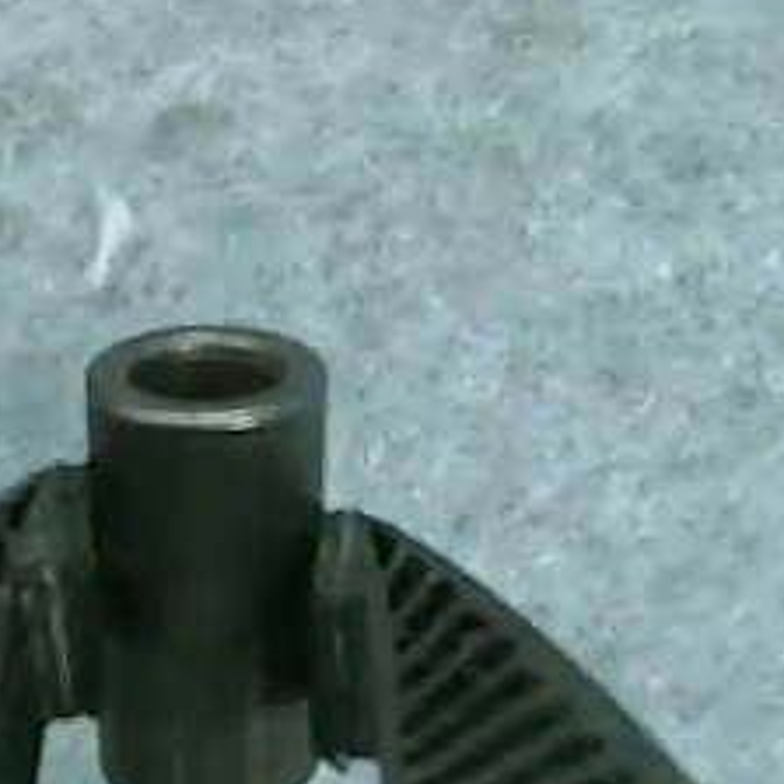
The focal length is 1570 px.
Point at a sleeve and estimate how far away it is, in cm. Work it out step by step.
Pixel: (208, 446)
Opposite edges: (99, 574), (313, 574)
Apparent size = 313 - 99 = 214 px
Actual size: about 1.6 cm
Distance from the camera = focal length * actual size / apparent size = 1570 * 1.6 / 214 = 11.7 cm
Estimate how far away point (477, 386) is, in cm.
17.6
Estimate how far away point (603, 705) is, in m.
0.099
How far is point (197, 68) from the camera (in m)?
0.185
